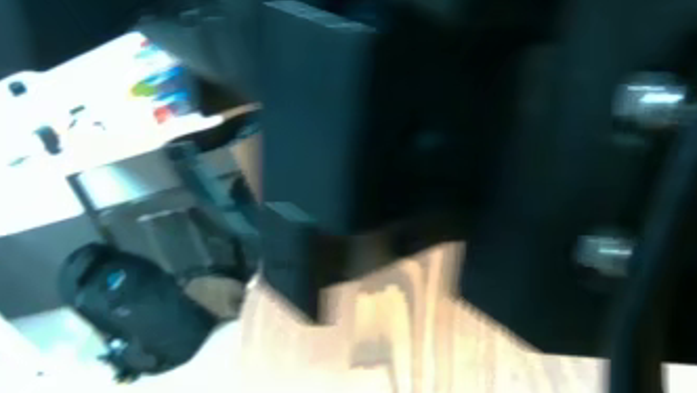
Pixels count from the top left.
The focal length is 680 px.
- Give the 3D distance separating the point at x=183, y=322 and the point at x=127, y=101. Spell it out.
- twenty-nine inches
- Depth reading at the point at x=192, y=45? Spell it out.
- six inches
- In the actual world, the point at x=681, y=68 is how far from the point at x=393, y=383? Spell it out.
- twenty-two inches
